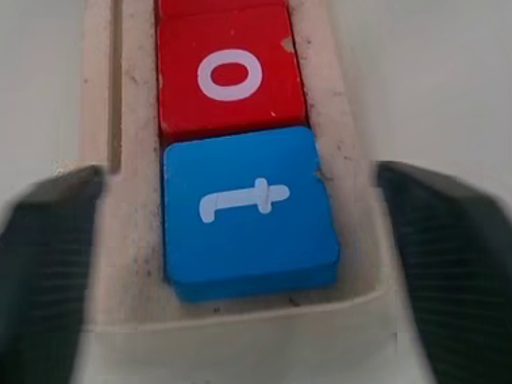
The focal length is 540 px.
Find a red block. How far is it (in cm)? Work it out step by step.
Pixel: (228, 70)
Edges: (159, 82), (295, 63)
Size in the image = sqrt((295 - 159)^2 + (82 - 63)^2) = 137 px
True size ≈ 3.0 cm
Distance from the camera = focal length * true size / size in the image = 540 * 3.0 / 137 = 11.8 cm
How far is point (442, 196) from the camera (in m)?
0.08
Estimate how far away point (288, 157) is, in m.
0.10
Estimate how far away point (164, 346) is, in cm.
10.3
